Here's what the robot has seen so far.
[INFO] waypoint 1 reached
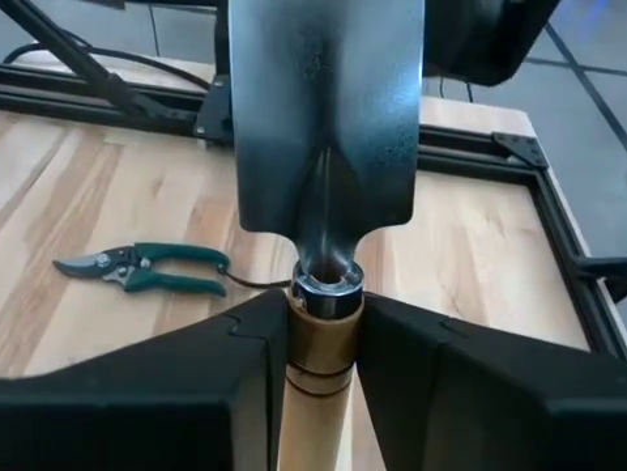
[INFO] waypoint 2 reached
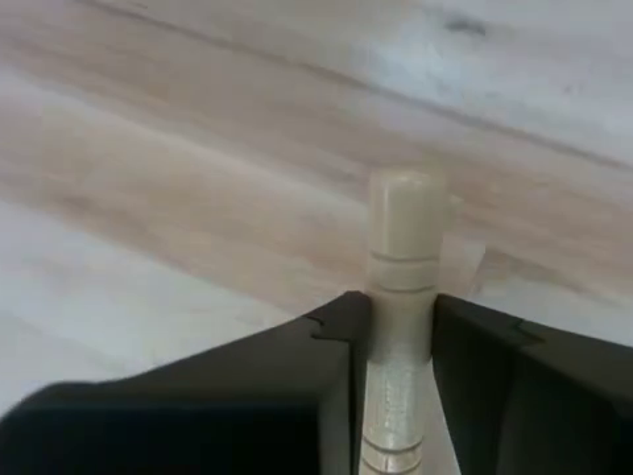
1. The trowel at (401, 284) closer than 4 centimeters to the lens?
no
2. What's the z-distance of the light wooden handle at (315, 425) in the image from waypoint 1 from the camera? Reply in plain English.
The light wooden handle at (315, 425) in the image from waypoint 1 sits about 10.4 centimeters away.
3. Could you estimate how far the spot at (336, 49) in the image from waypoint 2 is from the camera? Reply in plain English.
13.0 centimeters or so.
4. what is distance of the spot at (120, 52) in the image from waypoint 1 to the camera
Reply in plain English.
Somewhere near 59.2 centimeters.
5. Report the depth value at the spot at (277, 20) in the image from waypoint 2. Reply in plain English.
It's 13.5 centimeters away.
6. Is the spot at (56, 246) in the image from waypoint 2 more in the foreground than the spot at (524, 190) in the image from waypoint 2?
no
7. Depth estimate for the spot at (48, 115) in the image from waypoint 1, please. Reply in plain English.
It's 50.6 centimeters away.
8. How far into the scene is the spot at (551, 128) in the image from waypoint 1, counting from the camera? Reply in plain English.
Around 223.9 centimeters.
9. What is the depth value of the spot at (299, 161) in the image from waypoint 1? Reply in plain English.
About 9.1 centimeters from the camera.
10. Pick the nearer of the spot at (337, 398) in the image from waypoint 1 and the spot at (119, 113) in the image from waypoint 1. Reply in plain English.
the spot at (337, 398) in the image from waypoint 1
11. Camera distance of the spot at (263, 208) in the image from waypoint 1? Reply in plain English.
It's 9.5 centimeters away.
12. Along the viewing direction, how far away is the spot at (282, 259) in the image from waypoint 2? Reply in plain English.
Maybe 14.4 centimeters.
